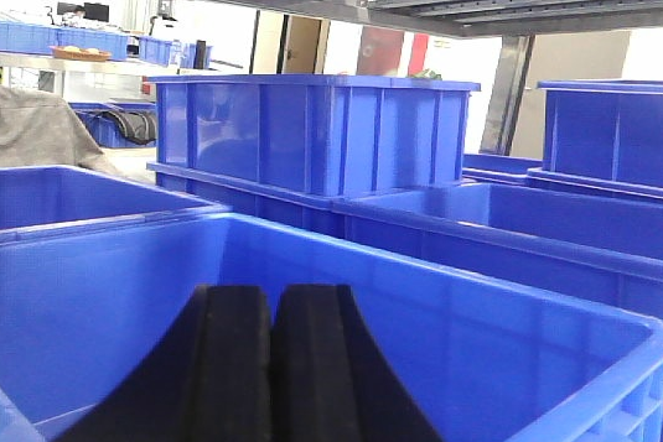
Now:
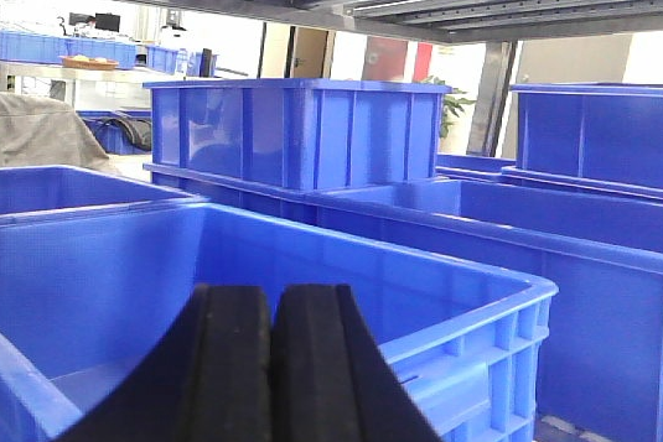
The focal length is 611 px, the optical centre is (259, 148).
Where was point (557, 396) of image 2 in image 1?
hidden
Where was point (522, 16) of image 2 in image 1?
[543, 9]
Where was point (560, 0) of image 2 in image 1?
out of view
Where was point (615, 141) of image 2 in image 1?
[653, 143]
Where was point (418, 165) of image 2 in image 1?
[445, 167]
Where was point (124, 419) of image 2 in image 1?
on the gripper
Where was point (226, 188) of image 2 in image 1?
[240, 192]
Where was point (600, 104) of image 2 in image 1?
[638, 104]
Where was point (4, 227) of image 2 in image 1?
[6, 245]
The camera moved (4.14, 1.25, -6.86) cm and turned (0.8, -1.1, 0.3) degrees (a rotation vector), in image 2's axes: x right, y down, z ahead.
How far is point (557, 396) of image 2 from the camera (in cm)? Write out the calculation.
Same point in image 1: hidden, so can't triangulate
Depth by eye ≈ 55.0 cm
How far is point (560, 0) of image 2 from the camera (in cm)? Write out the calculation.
Same point in image 1: out of view, so can't triangulate
Depth by eye ≈ 107.3 cm
